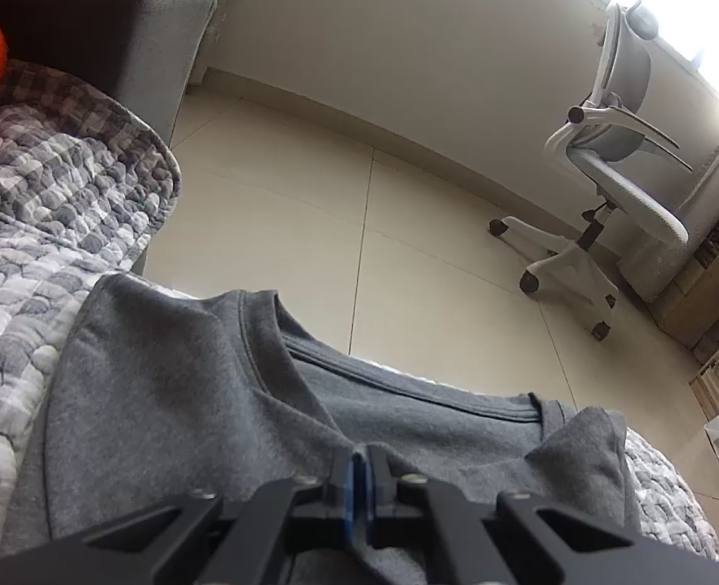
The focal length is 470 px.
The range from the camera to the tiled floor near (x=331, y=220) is 50.1 inches.
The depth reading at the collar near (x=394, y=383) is 9.5 inches.
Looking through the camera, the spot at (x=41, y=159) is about 11.2 inches away.
